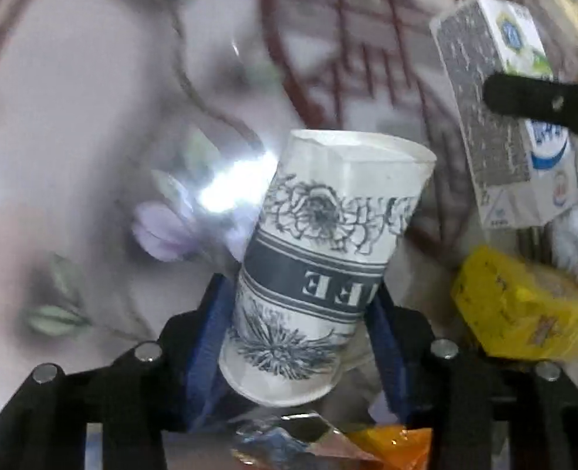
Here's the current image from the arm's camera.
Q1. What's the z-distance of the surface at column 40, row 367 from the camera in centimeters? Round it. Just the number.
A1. 7

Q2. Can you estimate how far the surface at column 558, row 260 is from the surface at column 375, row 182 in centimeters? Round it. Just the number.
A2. 22

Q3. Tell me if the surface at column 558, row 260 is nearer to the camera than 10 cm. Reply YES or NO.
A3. NO

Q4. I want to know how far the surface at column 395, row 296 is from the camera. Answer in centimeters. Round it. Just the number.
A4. 19

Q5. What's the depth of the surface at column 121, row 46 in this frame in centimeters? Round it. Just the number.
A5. 18

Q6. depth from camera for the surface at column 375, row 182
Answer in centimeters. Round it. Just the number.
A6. 9

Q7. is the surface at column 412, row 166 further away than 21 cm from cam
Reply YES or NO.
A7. NO

